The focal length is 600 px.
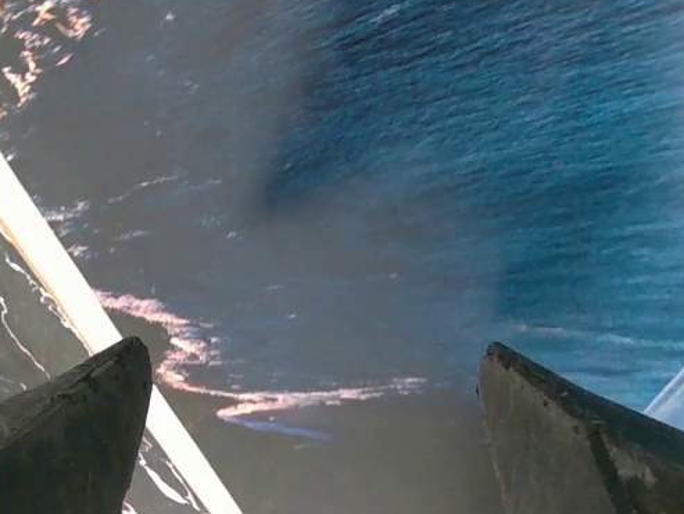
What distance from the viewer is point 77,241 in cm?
18.5

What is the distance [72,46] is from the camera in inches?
5.72

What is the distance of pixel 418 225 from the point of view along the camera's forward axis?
0.14 meters

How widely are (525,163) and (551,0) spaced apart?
32 millimetres

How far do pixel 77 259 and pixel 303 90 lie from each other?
0.10 meters

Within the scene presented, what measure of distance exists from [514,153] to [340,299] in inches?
2.48

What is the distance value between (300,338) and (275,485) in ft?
0.29

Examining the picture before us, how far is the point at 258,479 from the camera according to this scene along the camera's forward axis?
9.43 inches

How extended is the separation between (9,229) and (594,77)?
17.7 centimetres

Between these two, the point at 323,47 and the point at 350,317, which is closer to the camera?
the point at 323,47

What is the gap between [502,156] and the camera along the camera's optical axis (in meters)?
0.13

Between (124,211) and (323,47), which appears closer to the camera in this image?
(323,47)

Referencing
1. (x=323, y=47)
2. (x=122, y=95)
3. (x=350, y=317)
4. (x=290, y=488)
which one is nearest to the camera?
(x=323, y=47)

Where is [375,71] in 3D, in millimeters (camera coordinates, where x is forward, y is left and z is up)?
(127, -7, 39)

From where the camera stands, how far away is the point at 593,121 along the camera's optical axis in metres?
0.12

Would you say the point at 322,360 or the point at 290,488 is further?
the point at 290,488

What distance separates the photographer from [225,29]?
13.1cm

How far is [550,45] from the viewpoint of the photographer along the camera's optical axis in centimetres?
11.4

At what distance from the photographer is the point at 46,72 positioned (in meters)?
0.15

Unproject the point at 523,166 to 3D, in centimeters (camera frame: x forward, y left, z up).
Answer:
(12.9, -3.8, 1.9)

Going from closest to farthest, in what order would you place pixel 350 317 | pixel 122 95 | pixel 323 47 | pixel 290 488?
pixel 323 47
pixel 122 95
pixel 350 317
pixel 290 488

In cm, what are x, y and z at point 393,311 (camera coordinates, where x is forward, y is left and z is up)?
(16.4, -1.4, -1.5)

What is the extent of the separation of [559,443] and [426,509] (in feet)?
0.43
